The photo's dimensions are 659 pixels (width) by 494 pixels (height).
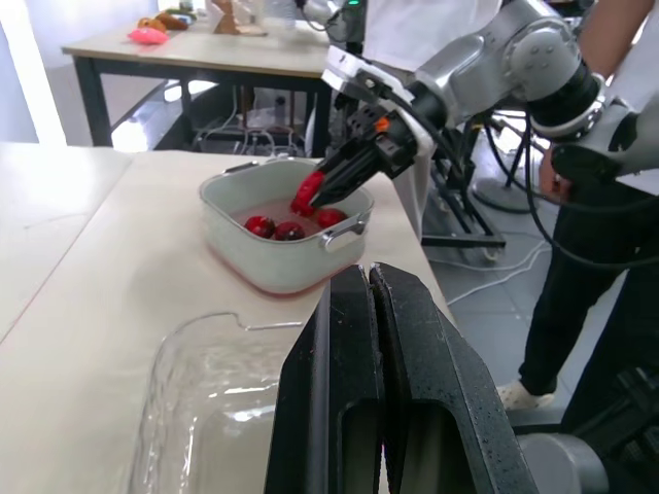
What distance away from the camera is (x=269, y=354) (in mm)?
331

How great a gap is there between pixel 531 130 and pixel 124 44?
1164mm

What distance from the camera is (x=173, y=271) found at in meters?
0.41

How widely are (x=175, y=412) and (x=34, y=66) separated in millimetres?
1220

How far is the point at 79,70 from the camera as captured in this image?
1.07 m

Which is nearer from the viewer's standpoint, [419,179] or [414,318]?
[414,318]

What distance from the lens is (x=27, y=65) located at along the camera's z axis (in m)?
1.06

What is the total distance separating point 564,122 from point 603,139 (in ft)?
0.12

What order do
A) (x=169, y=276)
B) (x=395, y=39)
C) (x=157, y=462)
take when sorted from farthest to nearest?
(x=395, y=39), (x=169, y=276), (x=157, y=462)

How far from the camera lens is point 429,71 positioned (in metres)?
0.34

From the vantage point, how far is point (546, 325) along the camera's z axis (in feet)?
3.15

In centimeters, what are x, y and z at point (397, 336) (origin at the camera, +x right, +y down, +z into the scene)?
(1.1, 1.4, 6.6)

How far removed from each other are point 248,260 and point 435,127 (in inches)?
7.95

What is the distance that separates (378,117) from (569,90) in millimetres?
156

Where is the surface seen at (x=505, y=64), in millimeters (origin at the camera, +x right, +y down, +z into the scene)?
(137, -143, 314)

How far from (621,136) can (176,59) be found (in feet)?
3.47

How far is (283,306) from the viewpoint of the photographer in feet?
1.24

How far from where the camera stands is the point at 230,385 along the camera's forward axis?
1.000ft

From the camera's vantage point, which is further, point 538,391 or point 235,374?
point 538,391

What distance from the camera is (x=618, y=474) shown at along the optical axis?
0.39 metres

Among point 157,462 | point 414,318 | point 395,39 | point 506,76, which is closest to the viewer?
point 414,318

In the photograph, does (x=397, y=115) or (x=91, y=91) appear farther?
(x=91, y=91)

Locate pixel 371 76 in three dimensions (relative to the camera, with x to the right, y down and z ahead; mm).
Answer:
(34, -141, 333)
